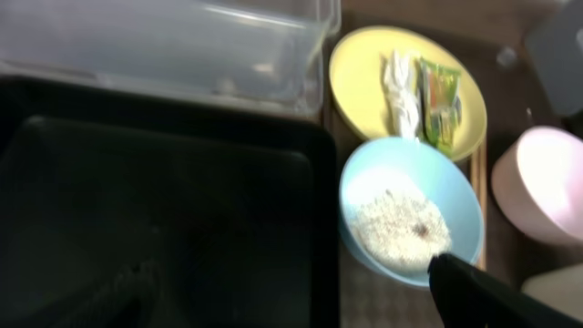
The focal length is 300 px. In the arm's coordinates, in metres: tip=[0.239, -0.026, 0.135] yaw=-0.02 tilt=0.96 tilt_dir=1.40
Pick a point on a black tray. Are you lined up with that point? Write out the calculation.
Black tray: at (183, 187)
Spot straight below the gripper: (250, 297)
Gap right in the image: about -0.062 m
Gap up in the image: about 0.083 m
Image right, in the arm's axes = (cos(yaw), sin(yaw)) = (cos(-0.02), sin(-0.02)) = (1.000, -0.020)
Image up, in the arm's axes = (-sin(yaw), cos(yaw)) = (0.020, 1.000)
Move = gap right * image right + gap up * image up = -0.062 * (1.000, -0.020) + 0.083 * (0.020, 1.000) = (-0.060, 0.084) m
New position = tip + move = (0.239, -0.026) + (-0.060, 0.084) = (0.179, 0.058) m
Length of the move = sqrt((-0.060)^2 + 0.084^2) = 0.103 m
Lined up (within 0.02 m)? 0.103 >= 0.02, so no
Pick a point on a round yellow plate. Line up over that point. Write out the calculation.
Round yellow plate: at (369, 44)
Spot straight below the gripper: (250, 297)
Gap right in the image: about 0.117 m
Gap up in the image: about 0.280 m
Image right, in the arm's axes = (cos(yaw), sin(yaw)) = (cos(-0.02), sin(-0.02)) = (1.000, -0.020)
Image up, in the arm's axes = (-sin(yaw), cos(yaw)) = (0.020, 1.000)
Move = gap right * image right + gap up * image up = 0.117 * (1.000, -0.020) + 0.280 * (0.020, 1.000) = (0.123, 0.278) m
New position = tip + move = (0.239, -0.026) + (0.123, 0.278) = (0.362, 0.252) m
Length of the move = sqrt(0.123^2 + 0.278^2) = 0.304 m
Lined up to begin with (within 0.02 m)? 0.304 >= 0.02, so no
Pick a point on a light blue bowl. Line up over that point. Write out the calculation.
Light blue bowl: at (389, 158)
Spot straight below the gripper: (250, 297)
Gap right in the image: about 0.115 m
Gap up in the image: about 0.118 m
Image right, in the arm's axes = (cos(yaw), sin(yaw)) = (cos(-0.02), sin(-0.02)) = (1.000, -0.020)
Image up, in the arm's axes = (-sin(yaw), cos(yaw)) = (0.020, 1.000)
Move = gap right * image right + gap up * image up = 0.115 * (1.000, -0.020) + 0.118 * (0.020, 1.000) = (0.117, 0.116) m
New position = tip + move = (0.239, -0.026) + (0.117, 0.116) = (0.356, 0.090) m
Length of the move = sqrt(0.117^2 + 0.116^2) = 0.165 m
Lined up to begin with (within 0.02 m)? 0.165 >= 0.02, so no
